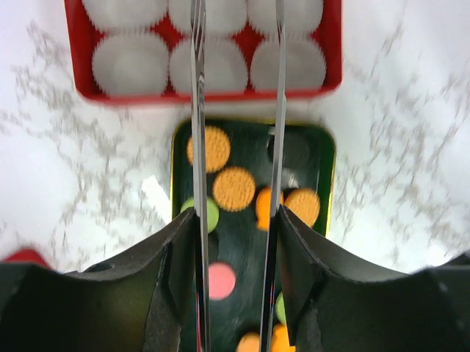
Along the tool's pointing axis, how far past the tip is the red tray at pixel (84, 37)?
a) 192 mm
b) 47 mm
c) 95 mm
a

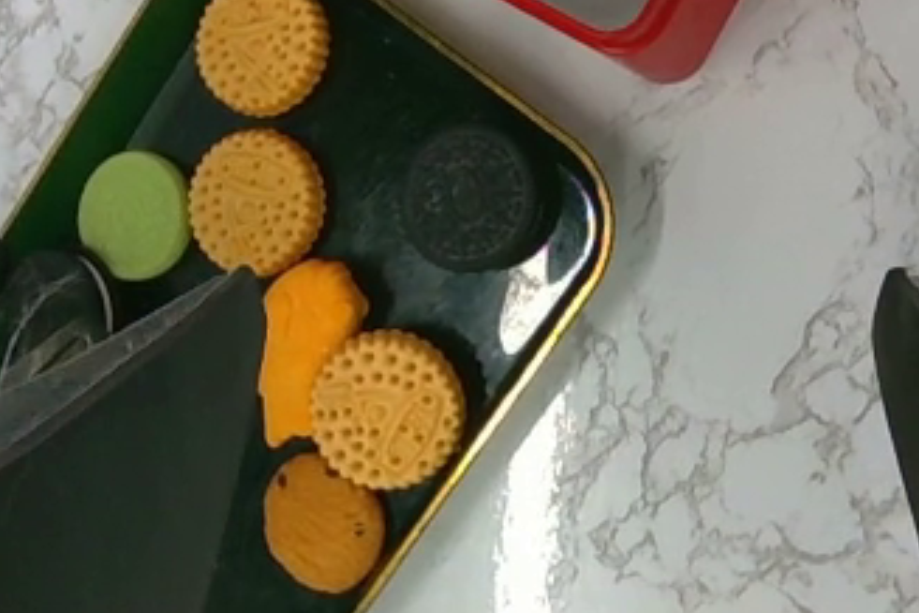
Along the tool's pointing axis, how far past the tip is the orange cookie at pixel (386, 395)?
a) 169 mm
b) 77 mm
b

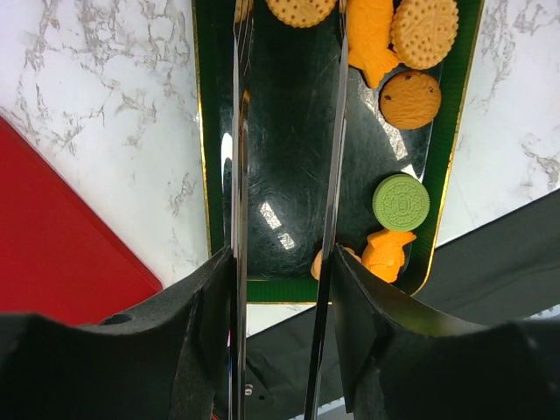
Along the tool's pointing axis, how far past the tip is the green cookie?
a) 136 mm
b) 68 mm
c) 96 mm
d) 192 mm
c

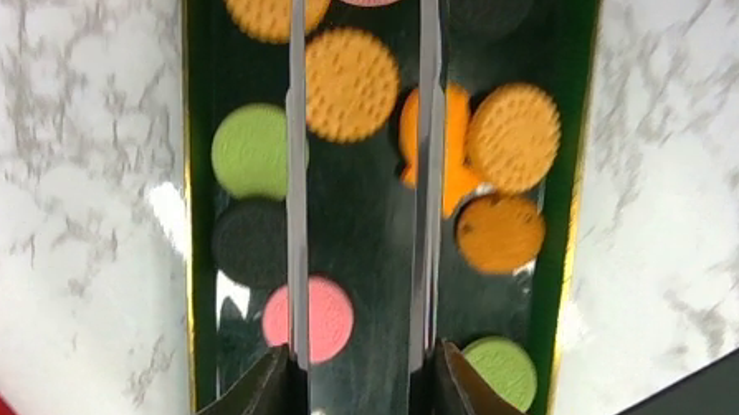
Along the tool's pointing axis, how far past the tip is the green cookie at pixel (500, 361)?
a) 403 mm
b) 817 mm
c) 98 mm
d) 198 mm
c

